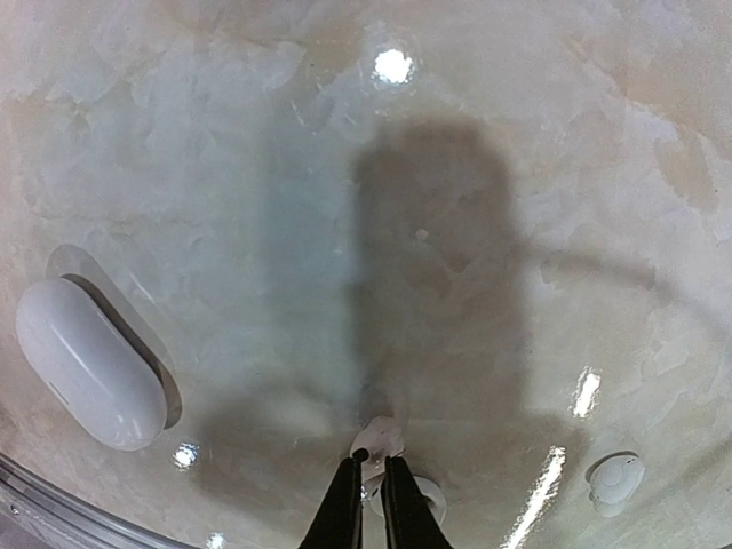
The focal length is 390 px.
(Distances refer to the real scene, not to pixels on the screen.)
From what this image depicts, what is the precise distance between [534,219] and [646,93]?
46mm

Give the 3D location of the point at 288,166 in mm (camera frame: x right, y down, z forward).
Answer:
(-19, -25, 90)

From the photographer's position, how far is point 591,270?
0.294ft

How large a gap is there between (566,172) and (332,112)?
57 mm

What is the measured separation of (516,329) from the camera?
97mm

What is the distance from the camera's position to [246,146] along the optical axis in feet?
0.29

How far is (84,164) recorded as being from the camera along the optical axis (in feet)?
0.31

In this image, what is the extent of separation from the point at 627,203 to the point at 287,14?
0.10m

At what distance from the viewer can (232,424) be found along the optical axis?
0.12 meters

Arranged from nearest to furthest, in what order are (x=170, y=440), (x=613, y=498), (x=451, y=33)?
(x=451, y=33), (x=613, y=498), (x=170, y=440)

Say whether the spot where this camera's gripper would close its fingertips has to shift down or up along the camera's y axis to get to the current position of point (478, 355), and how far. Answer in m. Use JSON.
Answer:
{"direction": "up", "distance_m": 0.031}

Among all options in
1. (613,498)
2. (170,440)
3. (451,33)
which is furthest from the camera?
(170,440)

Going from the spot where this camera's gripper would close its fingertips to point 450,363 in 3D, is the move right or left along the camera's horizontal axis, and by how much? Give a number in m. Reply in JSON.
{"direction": "right", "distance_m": 0.021}

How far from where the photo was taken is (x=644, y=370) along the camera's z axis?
0.318 feet

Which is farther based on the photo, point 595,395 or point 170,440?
point 170,440

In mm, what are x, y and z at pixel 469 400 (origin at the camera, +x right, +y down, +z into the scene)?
(29, 37, 106)

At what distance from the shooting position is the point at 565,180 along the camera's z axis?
0.08m

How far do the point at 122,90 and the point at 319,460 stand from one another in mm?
130

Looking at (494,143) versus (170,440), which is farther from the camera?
(170,440)

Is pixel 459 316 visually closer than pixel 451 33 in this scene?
No

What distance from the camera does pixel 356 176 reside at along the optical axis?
8.9 cm

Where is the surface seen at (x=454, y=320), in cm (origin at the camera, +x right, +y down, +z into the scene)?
(2.2, 1.2, 9.8)

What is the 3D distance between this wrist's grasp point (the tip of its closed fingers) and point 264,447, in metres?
0.05

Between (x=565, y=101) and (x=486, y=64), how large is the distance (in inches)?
0.81

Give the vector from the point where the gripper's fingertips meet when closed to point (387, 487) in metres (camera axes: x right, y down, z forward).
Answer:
(0.003, -0.004, -0.014)

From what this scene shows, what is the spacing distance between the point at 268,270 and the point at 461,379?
60 mm

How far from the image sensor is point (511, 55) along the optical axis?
0.248 ft
